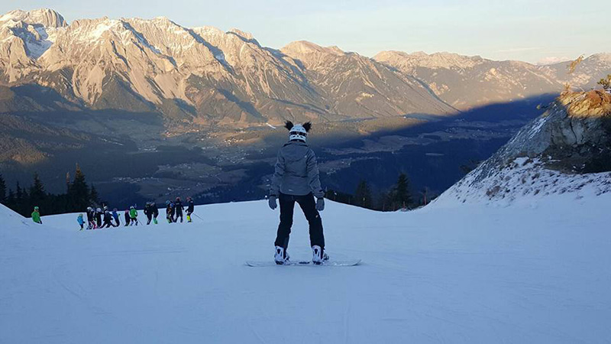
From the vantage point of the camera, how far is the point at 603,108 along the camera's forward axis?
18812mm

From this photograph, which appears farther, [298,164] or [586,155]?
[586,155]

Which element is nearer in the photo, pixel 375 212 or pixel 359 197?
pixel 375 212

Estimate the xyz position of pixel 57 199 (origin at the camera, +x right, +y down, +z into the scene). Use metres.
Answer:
(-30.78, 3.46, 60.97)

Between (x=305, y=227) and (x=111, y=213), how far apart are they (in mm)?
15866

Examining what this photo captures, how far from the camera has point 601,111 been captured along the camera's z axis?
1869 centimetres

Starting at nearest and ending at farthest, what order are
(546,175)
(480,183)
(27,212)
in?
(546,175) < (480,183) < (27,212)

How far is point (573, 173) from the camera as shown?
16.7 m

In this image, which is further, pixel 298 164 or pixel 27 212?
pixel 27 212

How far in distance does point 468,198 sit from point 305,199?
15325 mm

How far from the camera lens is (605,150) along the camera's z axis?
17.2 meters

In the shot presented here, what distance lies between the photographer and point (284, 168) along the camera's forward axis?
752cm

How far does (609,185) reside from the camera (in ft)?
45.1

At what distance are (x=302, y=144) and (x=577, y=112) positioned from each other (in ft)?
53.3

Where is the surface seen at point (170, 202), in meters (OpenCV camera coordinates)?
(-7.26, 1.66, 26.42)

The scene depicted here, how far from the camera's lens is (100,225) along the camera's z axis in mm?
25797

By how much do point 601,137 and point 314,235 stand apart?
1505 cm

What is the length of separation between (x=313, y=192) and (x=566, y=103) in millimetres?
17574

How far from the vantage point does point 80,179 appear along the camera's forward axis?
59.6 metres

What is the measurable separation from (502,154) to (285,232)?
17.8 m

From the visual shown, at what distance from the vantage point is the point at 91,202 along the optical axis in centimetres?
6081

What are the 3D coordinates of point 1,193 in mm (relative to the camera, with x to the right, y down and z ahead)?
(-38709, 2671, 62438)

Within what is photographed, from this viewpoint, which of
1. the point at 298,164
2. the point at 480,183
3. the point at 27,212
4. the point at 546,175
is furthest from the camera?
the point at 27,212
